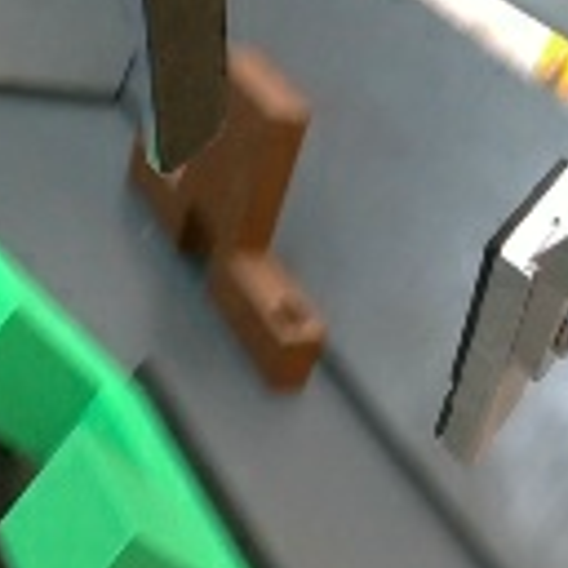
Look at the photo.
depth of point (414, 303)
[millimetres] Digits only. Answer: 427
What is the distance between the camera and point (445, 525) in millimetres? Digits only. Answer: 370
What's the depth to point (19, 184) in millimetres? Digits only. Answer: 435
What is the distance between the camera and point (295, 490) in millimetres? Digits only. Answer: 342
